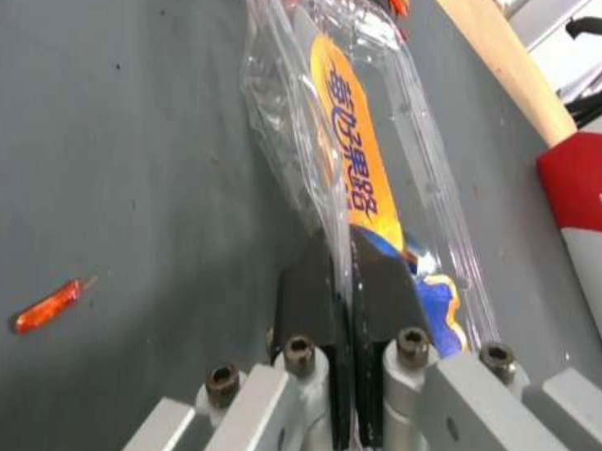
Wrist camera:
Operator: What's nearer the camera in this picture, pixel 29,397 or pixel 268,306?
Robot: Pixel 29,397.
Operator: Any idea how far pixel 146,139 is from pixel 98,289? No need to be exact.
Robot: 0.04 metres.
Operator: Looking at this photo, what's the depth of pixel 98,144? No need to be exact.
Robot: 0.11 metres.
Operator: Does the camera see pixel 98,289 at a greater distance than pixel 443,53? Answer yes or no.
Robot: No.
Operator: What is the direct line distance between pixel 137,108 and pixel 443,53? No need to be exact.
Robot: 0.32 metres.
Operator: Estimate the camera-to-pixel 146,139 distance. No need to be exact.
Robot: 0.12 metres.
